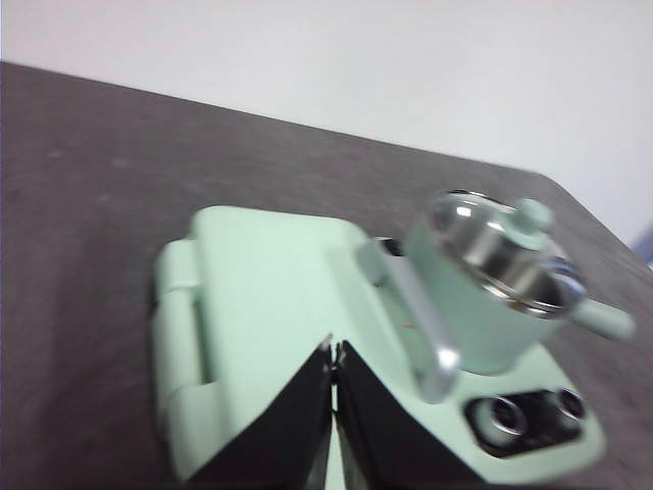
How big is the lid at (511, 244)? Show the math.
True size ~ 14.7 cm
Opposite edges: (453, 191), (576, 303)
Apparent size = sqrt((576 - 453)**2 + (303 - 191)**2) = 166 px
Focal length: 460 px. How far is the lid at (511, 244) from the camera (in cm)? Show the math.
Depth = focal length * true size / apparent size = 460 * 14.7 / 166 = 40.7 cm
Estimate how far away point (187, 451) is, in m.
0.249
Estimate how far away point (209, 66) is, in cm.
68.4
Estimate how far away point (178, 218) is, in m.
0.495
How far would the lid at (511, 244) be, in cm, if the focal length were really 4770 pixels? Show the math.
Depth = focal length * true size / apparent size = 4770 * 14.7 / 166 = 422.4 cm
